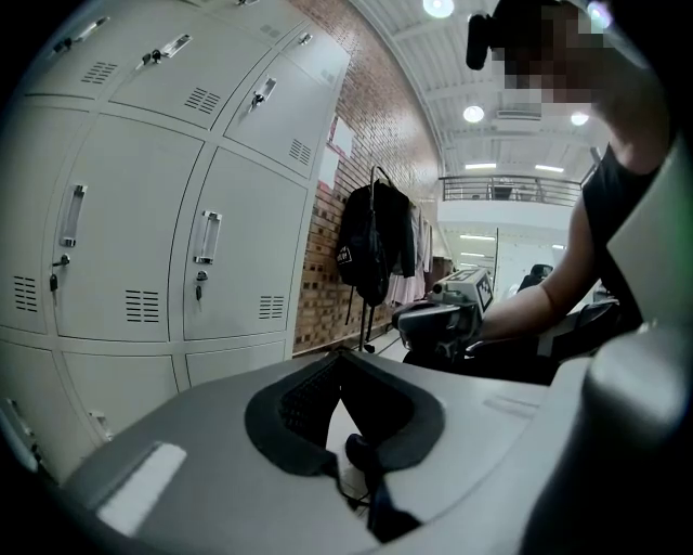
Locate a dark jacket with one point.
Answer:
[374,240]

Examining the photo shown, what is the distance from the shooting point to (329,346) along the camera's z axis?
4.432 ft

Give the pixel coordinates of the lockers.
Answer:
(142,250)
